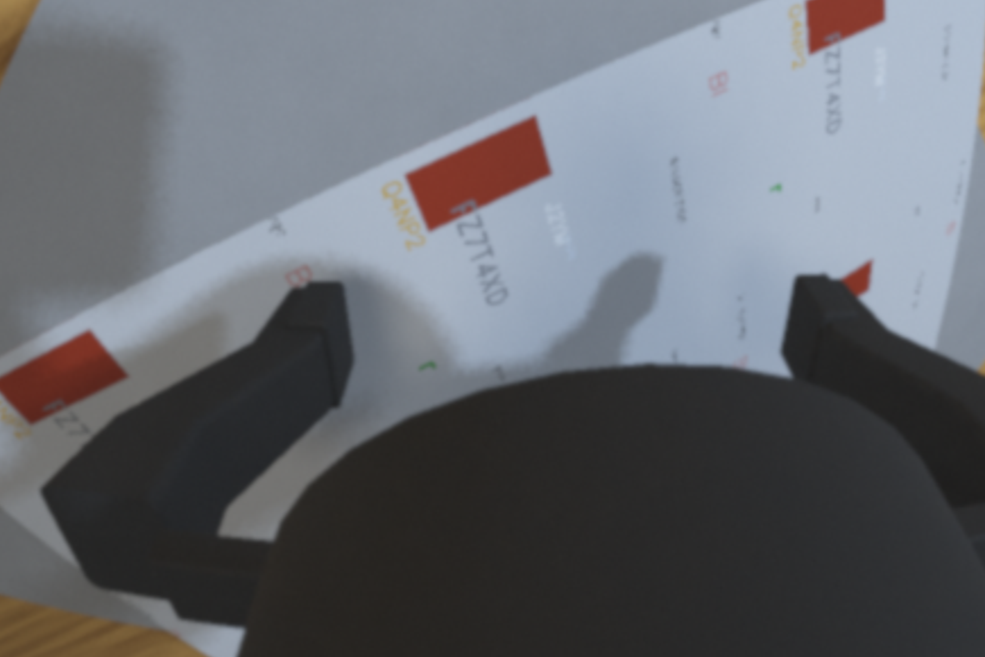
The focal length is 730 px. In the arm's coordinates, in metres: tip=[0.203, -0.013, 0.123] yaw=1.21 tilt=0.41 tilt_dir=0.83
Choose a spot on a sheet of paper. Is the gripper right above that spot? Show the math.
Sheet of paper: pixel (558, 239)
Going straight down, the gripper lands at: (511, 238)
Error right in the image ≈ 0.011 m
Error up in the image ≈ -0.002 m
Image right, in the arm's axes = (cos(yaw), sin(yaw)) = (cos(1.21), sin(1.21)) = (0.353, 0.936)
Image up, in the arm's axes = (-sin(yaw), cos(yaw)) = (-0.936, 0.353)
Move = error right · image right + error up · image up = 0.011 · (0.353, 0.936) + (-0.002) · (-0.936, 0.353) = (0.006, 0.010) m
New position = tip + move = (0.203, -0.013) + (0.006, 0.010) = (0.209, -0.003) m
Length of the move = √(0.006² + 0.010²) = 0.012 m
Lined up (within 0.02 m)? 0.012 < 0.02, so yes
